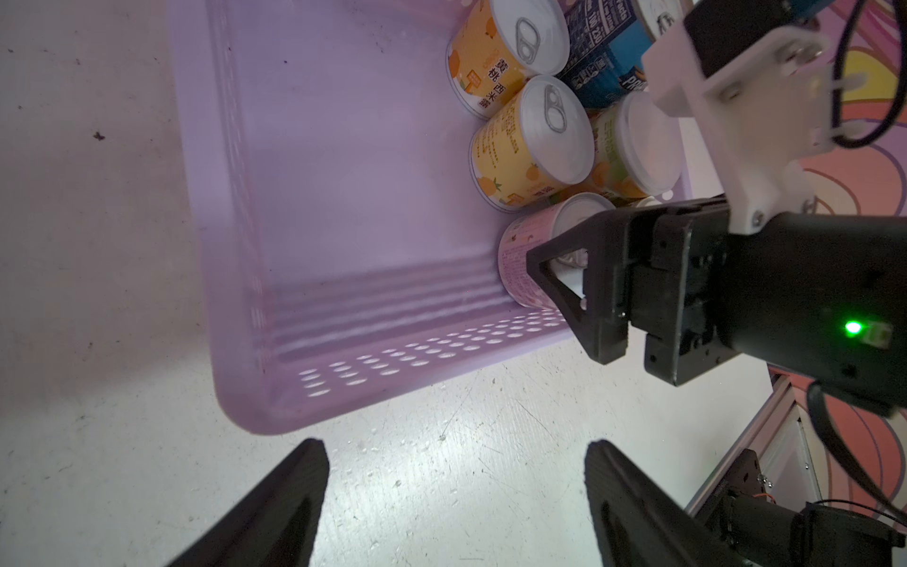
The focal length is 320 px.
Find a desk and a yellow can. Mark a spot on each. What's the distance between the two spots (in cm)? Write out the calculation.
Desk: at (99, 246), depth ~ 14.9 cm
Yellow can: at (530, 148), depth ~ 21.2 cm
Difference across the image ~ 22.8 cm
Depth difference = 21.2 - 14.9 = 6.3 cm
Total distance = sqrt(difference across the image**2 + depth difference**2) = sqrt(22.8**2 + 6.3**2) = 23.7 cm
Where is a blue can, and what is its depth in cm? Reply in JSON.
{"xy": [599, 68], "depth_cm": 23.9}
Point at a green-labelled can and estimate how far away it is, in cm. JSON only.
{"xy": [633, 141], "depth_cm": 23.1}
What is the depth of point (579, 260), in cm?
19.6
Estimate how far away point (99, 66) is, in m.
0.16
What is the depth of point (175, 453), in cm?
15.4
